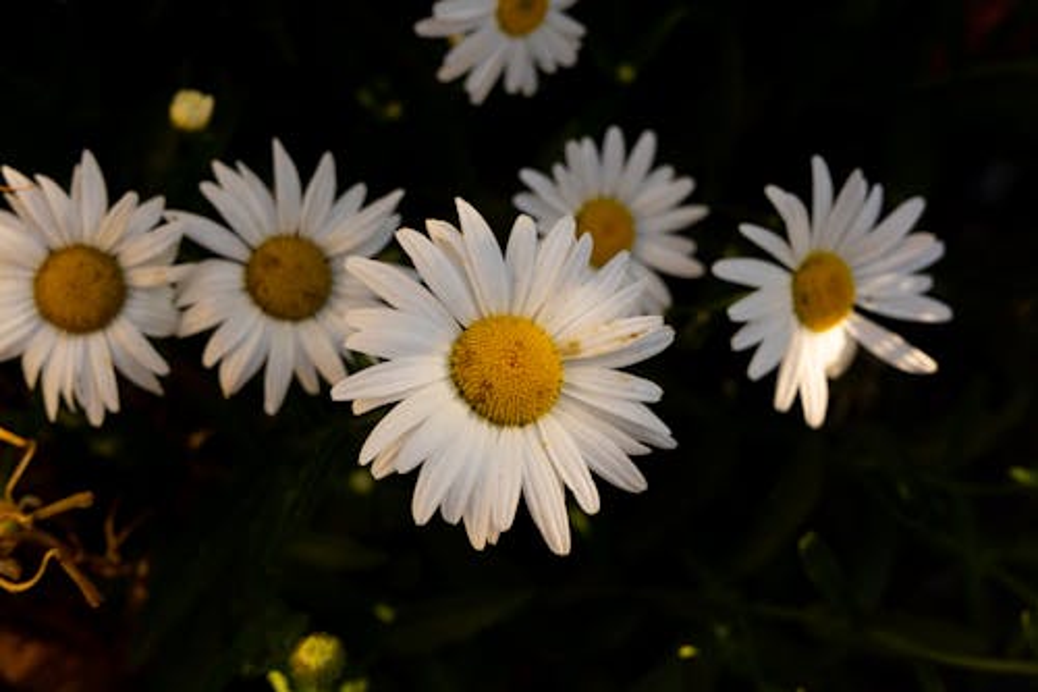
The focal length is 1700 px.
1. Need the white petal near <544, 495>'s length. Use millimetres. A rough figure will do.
23 mm
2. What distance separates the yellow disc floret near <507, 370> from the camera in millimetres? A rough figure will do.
298 mm
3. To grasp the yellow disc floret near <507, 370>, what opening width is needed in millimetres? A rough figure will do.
20 mm
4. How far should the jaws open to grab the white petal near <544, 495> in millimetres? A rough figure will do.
6 mm
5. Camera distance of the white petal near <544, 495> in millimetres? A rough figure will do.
298 mm
